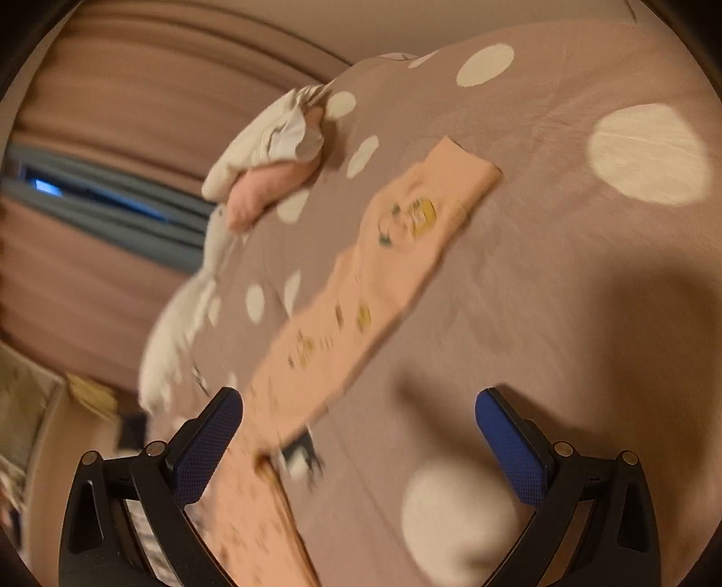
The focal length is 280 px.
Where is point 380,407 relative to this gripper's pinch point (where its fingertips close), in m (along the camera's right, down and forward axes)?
(0.010, 0.019, 0.025)

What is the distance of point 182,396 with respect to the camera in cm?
65.2

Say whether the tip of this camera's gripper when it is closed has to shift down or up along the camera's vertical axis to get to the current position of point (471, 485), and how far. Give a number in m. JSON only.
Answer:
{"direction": "down", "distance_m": 0.035}

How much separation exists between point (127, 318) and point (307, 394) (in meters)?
1.527

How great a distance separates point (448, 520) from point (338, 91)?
0.553 metres

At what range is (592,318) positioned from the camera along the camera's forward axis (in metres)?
0.073

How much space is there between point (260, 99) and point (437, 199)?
1197 millimetres

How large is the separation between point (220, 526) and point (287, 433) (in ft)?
1.330

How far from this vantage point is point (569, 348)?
0.078 m

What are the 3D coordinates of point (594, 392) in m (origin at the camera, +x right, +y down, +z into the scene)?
(0.078, 0.027, 0.067)

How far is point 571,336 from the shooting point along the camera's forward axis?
79mm

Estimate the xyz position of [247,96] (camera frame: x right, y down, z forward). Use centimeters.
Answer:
(-47.8, -90.1, 84.9)

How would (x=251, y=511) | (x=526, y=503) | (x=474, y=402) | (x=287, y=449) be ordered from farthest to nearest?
1. (x=251, y=511)
2. (x=287, y=449)
3. (x=474, y=402)
4. (x=526, y=503)

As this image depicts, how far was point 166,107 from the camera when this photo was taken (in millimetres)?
723

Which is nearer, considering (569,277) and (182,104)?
(569,277)

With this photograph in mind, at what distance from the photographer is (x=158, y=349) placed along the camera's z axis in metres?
0.712

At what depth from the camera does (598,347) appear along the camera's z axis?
7.0cm

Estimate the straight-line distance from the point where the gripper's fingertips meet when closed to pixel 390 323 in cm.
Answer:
5.1

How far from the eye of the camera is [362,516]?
0.439ft

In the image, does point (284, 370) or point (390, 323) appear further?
point (284, 370)

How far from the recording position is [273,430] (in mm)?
258

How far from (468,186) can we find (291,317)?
0.238m

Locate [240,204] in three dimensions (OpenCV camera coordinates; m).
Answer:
(-0.208, -0.183, 0.424)

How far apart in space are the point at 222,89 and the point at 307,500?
1.350 metres

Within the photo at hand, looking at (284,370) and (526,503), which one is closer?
(526,503)

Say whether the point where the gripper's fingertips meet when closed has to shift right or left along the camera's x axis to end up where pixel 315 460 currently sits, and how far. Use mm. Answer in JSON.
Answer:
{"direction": "left", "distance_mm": 37}

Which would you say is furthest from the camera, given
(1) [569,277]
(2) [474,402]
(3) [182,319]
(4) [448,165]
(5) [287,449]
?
(3) [182,319]
